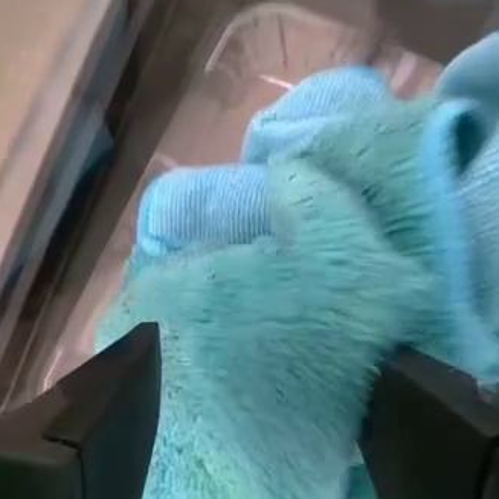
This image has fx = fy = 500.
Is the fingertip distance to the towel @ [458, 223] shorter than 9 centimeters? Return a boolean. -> true
